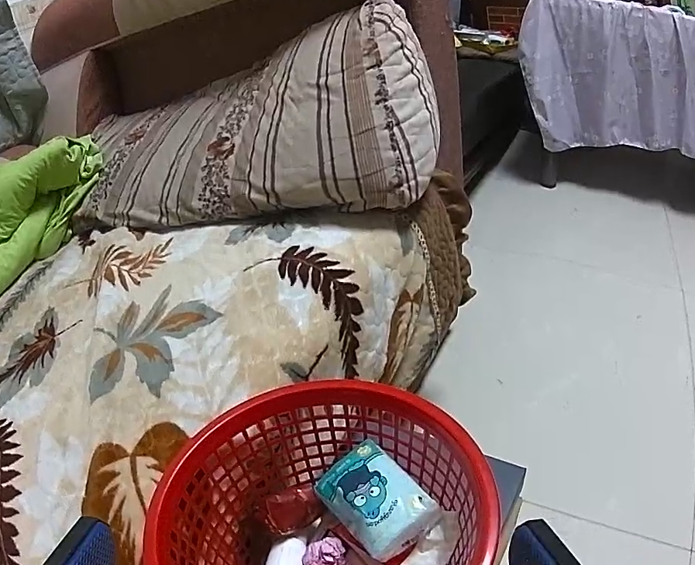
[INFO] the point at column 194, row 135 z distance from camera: 70.5 cm.
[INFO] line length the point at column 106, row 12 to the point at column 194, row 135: 44.6 cm.
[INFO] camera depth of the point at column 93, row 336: 42.8 cm.
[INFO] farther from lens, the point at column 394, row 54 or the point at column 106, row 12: The point at column 106, row 12.
